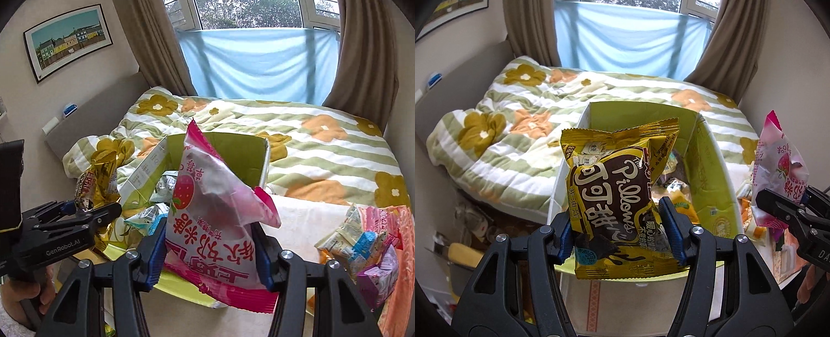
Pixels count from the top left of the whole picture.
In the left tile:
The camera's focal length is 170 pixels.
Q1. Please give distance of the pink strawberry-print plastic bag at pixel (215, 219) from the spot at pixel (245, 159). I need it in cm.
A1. I'd say 28 centimetres.

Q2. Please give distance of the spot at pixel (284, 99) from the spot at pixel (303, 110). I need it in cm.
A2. I'd say 42 centimetres.

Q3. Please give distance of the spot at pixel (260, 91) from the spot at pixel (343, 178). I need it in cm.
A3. I'd say 102 centimetres.

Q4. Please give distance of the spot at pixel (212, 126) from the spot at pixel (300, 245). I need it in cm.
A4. I'd say 83 centimetres.

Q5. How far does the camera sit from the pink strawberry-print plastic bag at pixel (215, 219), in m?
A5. It's 0.08 metres away.

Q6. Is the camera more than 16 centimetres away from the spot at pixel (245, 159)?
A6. Yes

